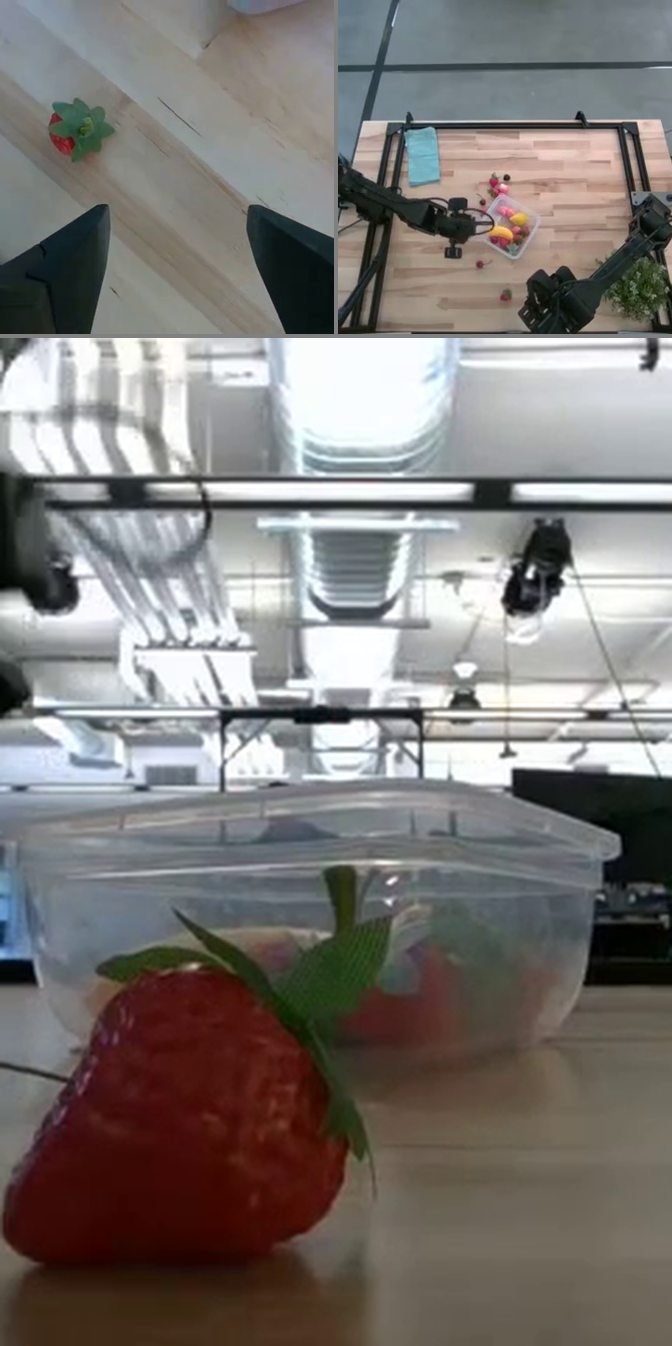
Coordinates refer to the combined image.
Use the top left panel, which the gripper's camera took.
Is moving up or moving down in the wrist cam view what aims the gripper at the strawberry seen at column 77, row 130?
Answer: Up.
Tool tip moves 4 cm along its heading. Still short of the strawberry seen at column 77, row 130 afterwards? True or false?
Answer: True.
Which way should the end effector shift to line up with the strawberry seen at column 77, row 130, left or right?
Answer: Left.
